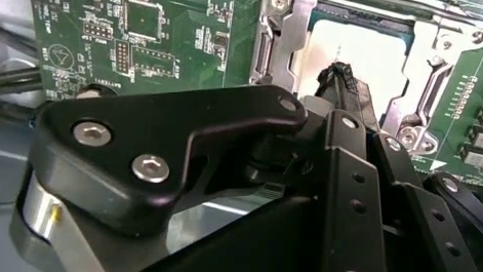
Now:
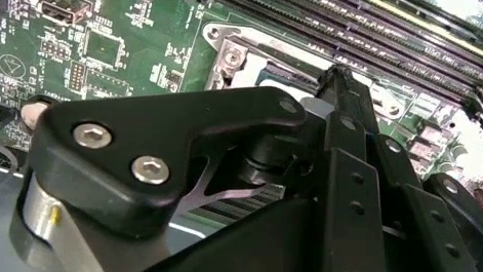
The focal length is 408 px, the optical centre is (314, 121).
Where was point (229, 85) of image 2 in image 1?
[279, 36]
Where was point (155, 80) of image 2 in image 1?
[200, 47]
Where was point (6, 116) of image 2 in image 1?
hidden
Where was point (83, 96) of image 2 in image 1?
[132, 79]
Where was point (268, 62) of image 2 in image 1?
out of view
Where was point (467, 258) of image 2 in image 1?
on the gripper
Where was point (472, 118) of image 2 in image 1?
out of view
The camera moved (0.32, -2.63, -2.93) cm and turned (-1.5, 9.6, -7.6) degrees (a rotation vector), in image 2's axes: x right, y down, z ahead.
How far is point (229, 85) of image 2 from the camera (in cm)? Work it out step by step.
Match in image 1: (279, 36)
Lens distortion: small
With the camera's turn undone = (279, 36) rotated by (1.5, -9.6, 7.6) degrees = (221, 14)
Disparity in y = 14 - 85 = -71 px
Pixels from centre = 14 - 121 = -107 px
Depth = (focal length * move down - pixels from centre * move ahead) / disparity = (408 * (-2.63) - (-107) * (-2.93)) / (-71) = (-1073.04 - 313.51) / (-71) = -1386.55 / (-71) = 19.5 cm
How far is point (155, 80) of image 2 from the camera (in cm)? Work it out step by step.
Match in image 1: (200, 47)
Lens distortion: small
With the camera's turn undone = (200, 47) rotated by (1.5, -9.6, 7.6) degrees = (134, 11)
Disparity in y = 11 - 80 = -69 px
Pixels from centre = 11 - 121 = -110 px
Depth = (focal length * move down - pixels from centre * move ahead) / disparity = (408 * (-2.63) - (-110) * (-2.93)) / (-69) = (-1073.04 - 322.3) / (-69) = -1395.34 / (-69) = 20.2 cm
